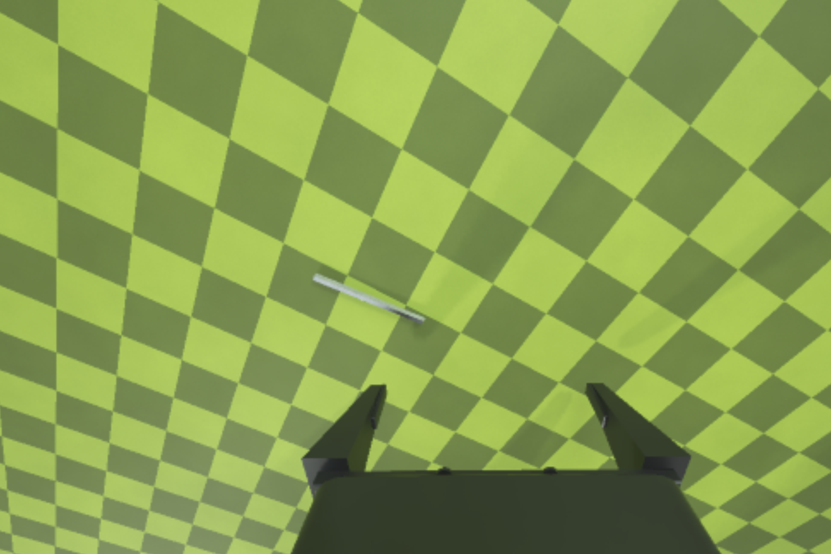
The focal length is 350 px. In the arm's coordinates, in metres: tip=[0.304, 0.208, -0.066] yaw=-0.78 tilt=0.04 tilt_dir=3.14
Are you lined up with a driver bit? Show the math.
Driver bit: pixel (368, 298)
Spot straight below the gripper: (485, 371)
Error right in the image ~ -0.055 m
Error up in the image ~ 0.043 m
Image right, in the arm's axes = (cos(yaw), sin(yaw)) = (cos(-0.78), sin(-0.78)) = (0.711, -0.703)
Image up, in the arm's axes = (-sin(yaw), cos(yaw)) = (0.703, 0.711)
Move = error right * image right + error up * image up = -0.055 * (0.711, -0.703) + 0.043 * (0.703, 0.711) = (-0.009, 0.069) m
New position = tip + move = (0.304, 0.208) + (-0.009, 0.069) = (0.295, 0.277) m
Length of the move = sqrt((-0.009)**2 + 0.069**2) = 0.070 m
Lined up (within 0.02 m)? 0.070 >= 0.02, so no
